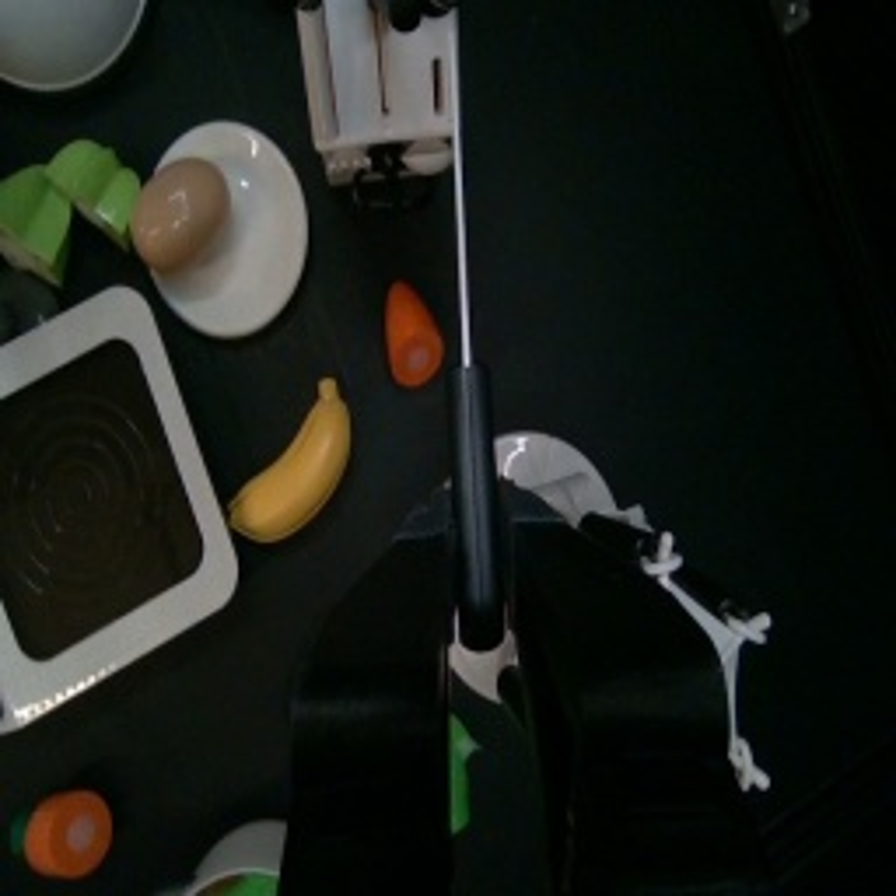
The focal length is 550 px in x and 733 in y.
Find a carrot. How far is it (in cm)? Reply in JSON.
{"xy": [418, 337], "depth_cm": 33.4}
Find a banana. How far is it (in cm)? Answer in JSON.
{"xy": [292, 467], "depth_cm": 32.5}
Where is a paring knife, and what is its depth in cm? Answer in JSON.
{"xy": [467, 491], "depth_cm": 11.8}
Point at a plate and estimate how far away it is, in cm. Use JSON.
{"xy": [267, 239], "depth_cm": 33.9}
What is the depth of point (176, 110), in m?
0.344
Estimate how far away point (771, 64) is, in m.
0.396
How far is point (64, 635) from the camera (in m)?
0.307
